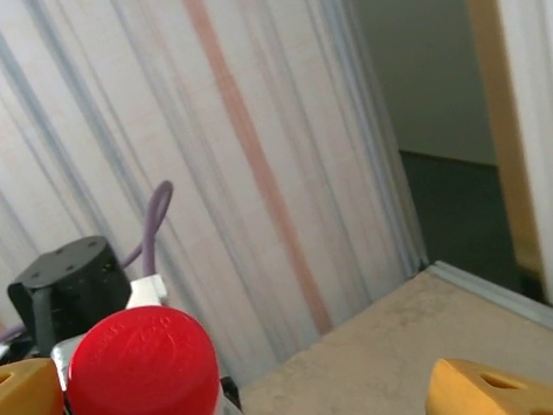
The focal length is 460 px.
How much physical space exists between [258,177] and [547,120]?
1.507ft

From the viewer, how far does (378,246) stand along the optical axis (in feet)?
3.293

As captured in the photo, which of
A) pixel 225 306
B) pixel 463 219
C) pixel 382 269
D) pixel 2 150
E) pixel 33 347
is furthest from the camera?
pixel 463 219

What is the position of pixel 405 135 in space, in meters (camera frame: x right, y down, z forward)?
(0.932, -0.528, 3.447)

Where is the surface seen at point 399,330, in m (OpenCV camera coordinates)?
(0.223, 0.224, 0.854)

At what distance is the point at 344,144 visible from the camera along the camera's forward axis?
0.914 m

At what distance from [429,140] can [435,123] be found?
6.62 inches

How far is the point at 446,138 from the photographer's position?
10.057ft

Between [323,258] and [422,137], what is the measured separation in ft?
8.422

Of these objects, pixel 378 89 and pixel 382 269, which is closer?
pixel 378 89

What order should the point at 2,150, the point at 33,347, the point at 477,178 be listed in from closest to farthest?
the point at 33,347 → the point at 2,150 → the point at 477,178

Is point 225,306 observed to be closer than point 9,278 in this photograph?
No

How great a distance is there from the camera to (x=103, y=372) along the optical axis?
0.289 feet

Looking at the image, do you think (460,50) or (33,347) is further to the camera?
(460,50)

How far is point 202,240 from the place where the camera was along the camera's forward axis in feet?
2.735

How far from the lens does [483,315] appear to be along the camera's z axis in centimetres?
81.8

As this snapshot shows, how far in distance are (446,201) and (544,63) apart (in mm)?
2229

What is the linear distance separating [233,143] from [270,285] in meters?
0.293

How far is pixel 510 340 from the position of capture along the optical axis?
75.0cm

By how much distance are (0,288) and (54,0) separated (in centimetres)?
45.5

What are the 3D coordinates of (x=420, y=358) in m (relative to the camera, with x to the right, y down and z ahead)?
(0.238, 0.251, 0.778)

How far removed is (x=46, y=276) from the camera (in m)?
0.268

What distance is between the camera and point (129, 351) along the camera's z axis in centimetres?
9.1
